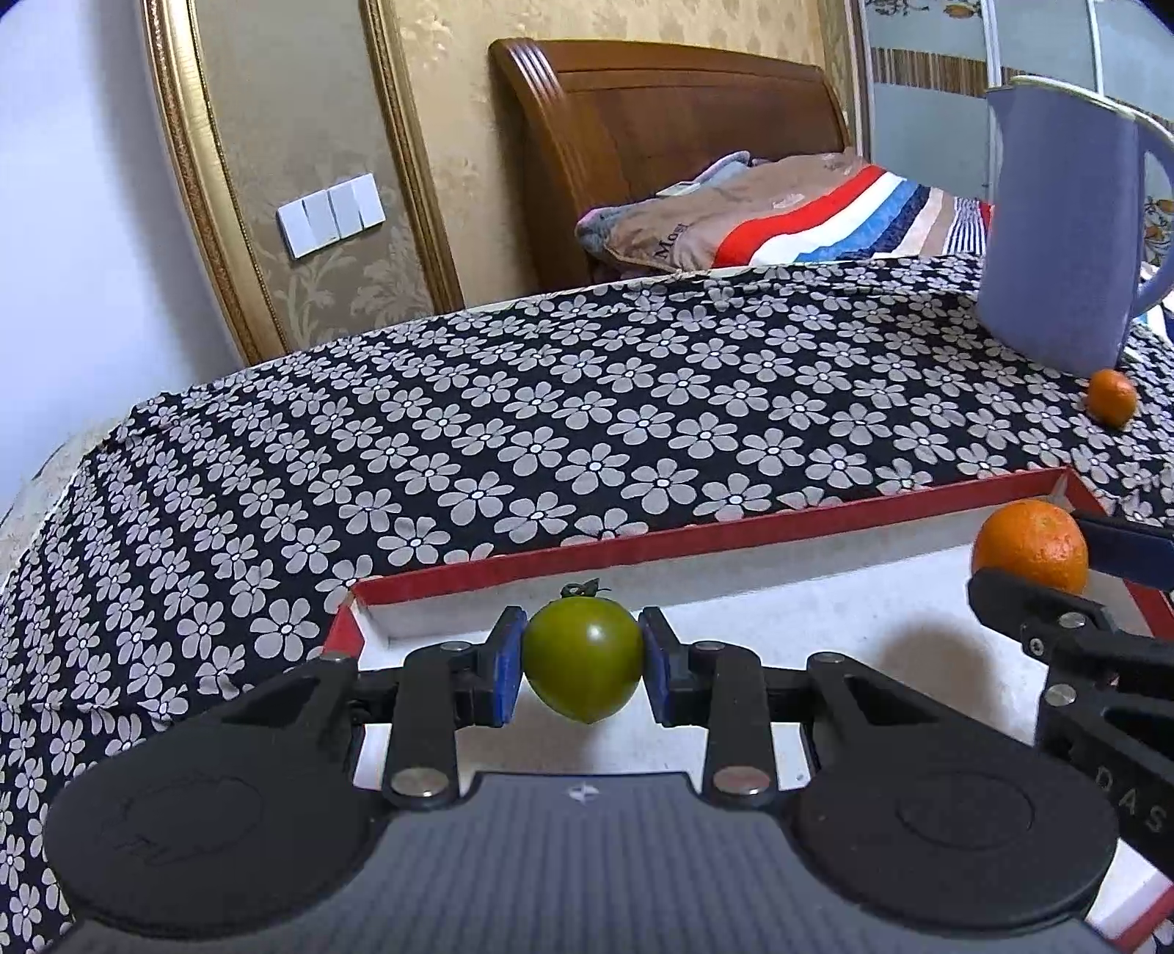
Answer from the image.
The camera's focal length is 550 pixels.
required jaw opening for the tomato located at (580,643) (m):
0.032
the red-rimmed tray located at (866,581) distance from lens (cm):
19.8
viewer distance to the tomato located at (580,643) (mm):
131
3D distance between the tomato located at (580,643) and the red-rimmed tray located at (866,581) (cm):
13.3
